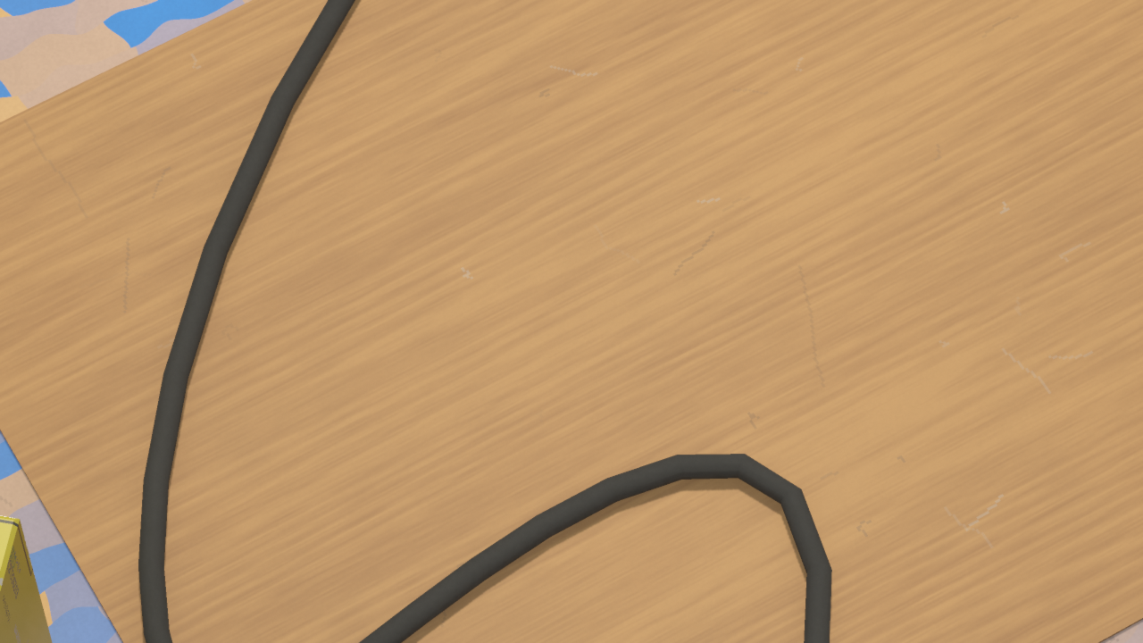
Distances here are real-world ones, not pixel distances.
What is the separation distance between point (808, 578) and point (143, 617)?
0.420 ft

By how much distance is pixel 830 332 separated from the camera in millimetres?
869

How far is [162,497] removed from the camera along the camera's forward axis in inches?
33.35

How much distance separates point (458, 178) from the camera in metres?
0.885

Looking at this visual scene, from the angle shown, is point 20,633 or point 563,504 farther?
point 563,504

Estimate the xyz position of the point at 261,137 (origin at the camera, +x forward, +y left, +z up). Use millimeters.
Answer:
(884, 63, 37)

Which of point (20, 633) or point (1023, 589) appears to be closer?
point (20, 633)

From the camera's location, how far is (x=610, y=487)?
2.781 ft

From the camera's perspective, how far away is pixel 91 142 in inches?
34.99

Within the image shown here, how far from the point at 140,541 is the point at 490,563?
6.8 cm

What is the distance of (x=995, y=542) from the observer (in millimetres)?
848

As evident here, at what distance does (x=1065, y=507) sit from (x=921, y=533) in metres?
0.029

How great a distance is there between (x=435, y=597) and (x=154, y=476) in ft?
0.200

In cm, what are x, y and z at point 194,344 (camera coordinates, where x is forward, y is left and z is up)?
(86.3, 7.5, -0.5)

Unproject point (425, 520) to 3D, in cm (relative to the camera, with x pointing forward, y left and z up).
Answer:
(85.0, 2.8, -3.9)

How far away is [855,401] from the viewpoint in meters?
0.862

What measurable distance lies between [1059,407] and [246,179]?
16.9 centimetres

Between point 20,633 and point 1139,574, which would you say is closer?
point 20,633

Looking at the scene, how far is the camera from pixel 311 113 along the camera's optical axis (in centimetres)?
89.2

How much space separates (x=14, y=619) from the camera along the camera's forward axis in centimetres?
78.4

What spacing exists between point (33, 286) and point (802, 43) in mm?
166
